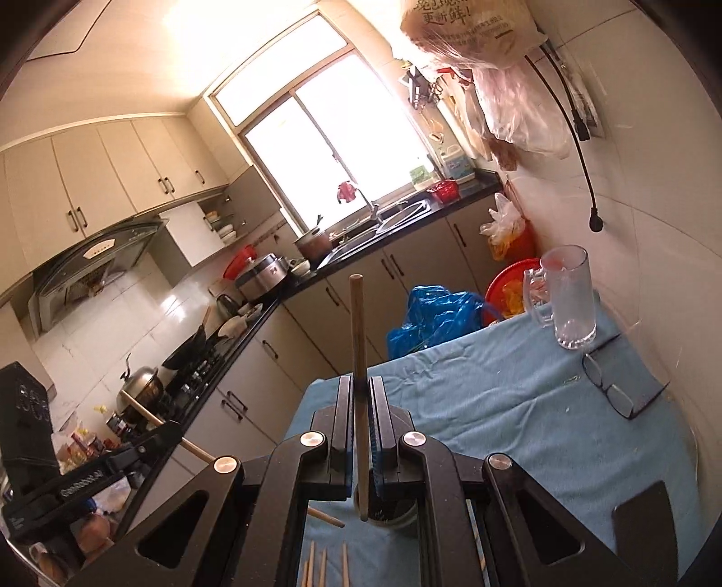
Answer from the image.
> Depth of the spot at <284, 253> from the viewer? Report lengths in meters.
2.095m
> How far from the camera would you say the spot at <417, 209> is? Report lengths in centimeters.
139.2cm
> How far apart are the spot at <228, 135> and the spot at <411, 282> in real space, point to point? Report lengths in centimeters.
179.8cm
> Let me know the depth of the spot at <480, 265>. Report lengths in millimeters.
1326mm
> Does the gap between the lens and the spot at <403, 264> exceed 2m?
no
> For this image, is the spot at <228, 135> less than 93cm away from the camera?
no
